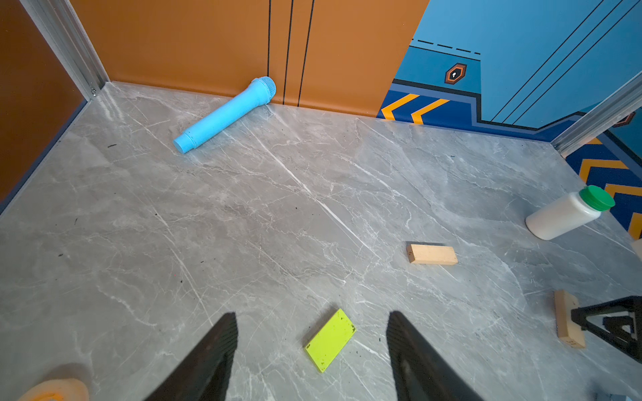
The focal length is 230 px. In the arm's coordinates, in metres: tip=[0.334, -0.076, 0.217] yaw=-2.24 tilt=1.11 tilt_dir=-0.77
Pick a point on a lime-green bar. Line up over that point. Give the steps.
Lime-green bar: at (329, 340)
Where the gripper would land: (274, 357)
Gap right in the picture ≈ 0.061 m
Gap up in the picture ≈ 0.014 m
Picture right, in the arm's axes = (cos(yaw), sin(yaw)) = (cos(-2.24), sin(-2.24)) = (-0.620, -0.784)
Picture up, in the arm's axes = (-sin(yaw), cos(yaw)) = (0.784, -0.620)
Move = gap right * picture right + gap up * picture up = 0.061 * (-0.620, -0.784) + 0.014 * (0.784, -0.620) = (-0.027, -0.057) m
New position = tip + move = (0.334, -0.076) + (-0.027, -0.057) = (0.307, -0.133) m
Distance to move = sqrt((-0.027)^2 + (-0.057)^2) = 0.063 m
Lined up already (within 0.02 m)? 0.063 >= 0.02, so no
